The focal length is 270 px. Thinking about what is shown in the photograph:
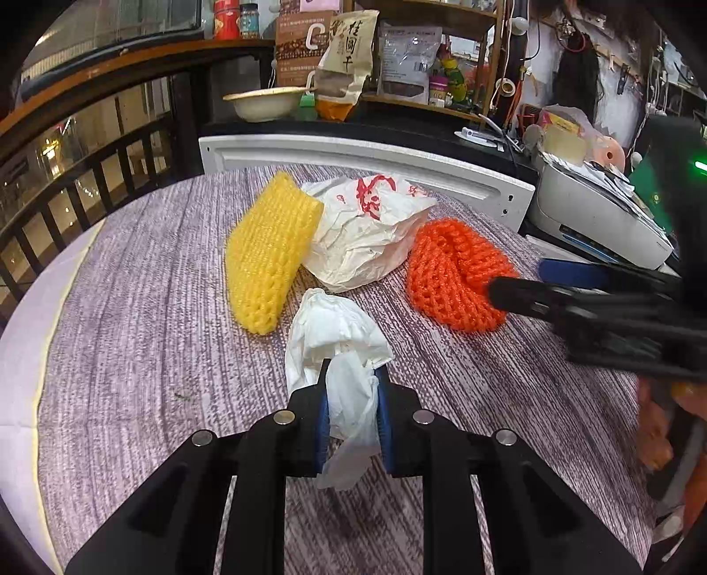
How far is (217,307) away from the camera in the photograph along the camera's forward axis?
18.5cm

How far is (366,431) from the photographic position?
92mm

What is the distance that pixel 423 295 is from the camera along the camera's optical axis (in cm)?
18.5

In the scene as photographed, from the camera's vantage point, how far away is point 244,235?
0.179 meters

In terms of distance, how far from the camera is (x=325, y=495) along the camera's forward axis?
4.31 inches

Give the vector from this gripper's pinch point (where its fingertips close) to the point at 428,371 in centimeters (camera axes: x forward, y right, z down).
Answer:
(3.1, 4.7, 1.2)

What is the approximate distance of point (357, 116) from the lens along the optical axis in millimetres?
502

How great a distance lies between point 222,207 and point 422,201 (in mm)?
229

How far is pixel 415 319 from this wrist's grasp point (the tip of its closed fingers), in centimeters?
7.5

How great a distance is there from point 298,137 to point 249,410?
0.539 meters

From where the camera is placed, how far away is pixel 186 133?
0.878 m

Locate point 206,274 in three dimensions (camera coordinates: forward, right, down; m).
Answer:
(0.207, -0.126, -0.019)

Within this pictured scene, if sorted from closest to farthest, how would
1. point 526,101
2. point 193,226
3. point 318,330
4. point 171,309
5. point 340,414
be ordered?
point 340,414 < point 318,330 < point 171,309 < point 193,226 < point 526,101

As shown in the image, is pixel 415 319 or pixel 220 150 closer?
pixel 415 319

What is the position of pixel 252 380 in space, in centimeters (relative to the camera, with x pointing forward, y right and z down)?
(15.1, -6.2, 5.0)

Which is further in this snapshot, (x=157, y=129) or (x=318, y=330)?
(x=157, y=129)

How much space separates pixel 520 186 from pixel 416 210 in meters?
0.373

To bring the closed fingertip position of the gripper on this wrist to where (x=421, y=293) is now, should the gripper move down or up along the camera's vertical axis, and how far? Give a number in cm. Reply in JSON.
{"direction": "up", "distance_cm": 3.8}

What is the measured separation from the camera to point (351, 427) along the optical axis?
0.306ft

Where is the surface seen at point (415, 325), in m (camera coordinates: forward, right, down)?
(0.185, 0.042, 0.020)

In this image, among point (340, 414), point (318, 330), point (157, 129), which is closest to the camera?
point (340, 414)

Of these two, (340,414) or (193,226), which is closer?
(340,414)

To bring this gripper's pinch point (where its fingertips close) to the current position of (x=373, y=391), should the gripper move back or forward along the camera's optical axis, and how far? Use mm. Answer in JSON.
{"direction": "back", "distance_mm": 32}

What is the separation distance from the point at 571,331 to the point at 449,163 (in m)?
0.454

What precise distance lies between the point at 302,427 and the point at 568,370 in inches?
8.06

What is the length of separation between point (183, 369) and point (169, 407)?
0.028 meters

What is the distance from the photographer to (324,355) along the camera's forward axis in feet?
0.381
